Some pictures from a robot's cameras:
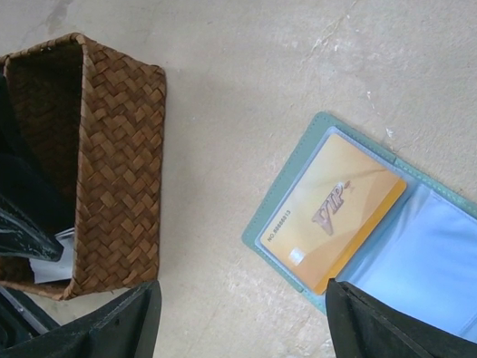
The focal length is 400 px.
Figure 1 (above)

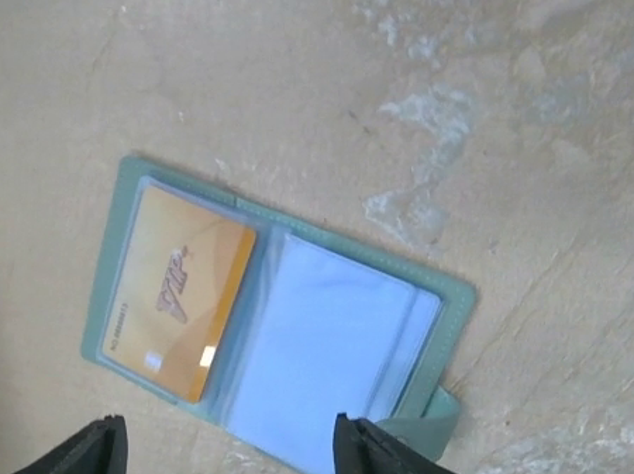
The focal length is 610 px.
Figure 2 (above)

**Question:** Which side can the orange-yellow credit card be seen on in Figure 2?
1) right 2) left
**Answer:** 2

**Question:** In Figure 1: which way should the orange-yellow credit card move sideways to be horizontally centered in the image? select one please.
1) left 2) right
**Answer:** 1

